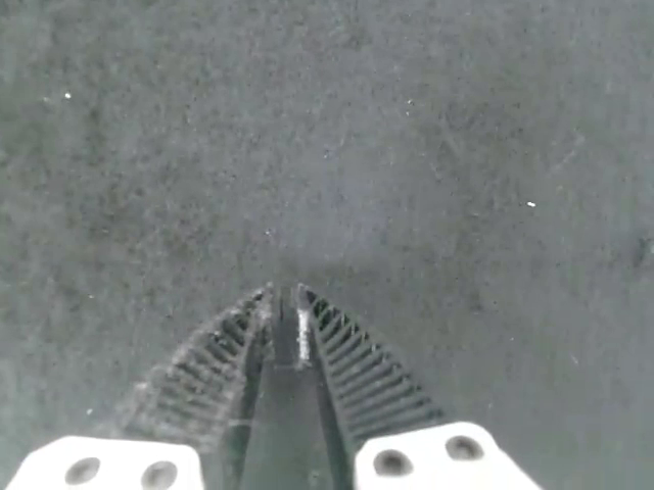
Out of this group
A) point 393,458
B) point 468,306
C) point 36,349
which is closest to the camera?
point 393,458

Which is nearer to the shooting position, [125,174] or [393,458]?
[393,458]

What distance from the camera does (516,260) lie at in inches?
5.98

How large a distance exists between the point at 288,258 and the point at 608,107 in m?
0.121

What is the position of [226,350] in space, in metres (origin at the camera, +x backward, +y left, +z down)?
(-0.106, 0.022, 0.026)

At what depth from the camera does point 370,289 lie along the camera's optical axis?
0.472 feet

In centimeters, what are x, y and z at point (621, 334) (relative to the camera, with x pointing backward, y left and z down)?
(-16.0, -10.3, 3.3)

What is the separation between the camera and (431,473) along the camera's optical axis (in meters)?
0.075

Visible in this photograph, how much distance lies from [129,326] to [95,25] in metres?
0.082

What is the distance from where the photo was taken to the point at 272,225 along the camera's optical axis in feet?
0.451

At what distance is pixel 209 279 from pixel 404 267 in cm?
5.9

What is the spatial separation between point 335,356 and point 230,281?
0.147 ft

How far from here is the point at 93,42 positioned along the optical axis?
0.410 ft

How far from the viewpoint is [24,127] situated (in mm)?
122

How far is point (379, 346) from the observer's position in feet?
0.352

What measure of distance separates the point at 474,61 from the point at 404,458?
12.2 centimetres

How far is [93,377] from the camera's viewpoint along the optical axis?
0.127 m

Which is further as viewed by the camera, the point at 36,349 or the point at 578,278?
the point at 578,278

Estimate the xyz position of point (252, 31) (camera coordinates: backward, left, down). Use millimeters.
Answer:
(-134, 20, -60)

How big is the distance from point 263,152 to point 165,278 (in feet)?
0.150

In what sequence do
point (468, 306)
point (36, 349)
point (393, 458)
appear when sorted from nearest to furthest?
point (393, 458), point (36, 349), point (468, 306)

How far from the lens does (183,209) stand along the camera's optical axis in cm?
13.2

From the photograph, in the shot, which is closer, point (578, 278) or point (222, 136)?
point (222, 136)
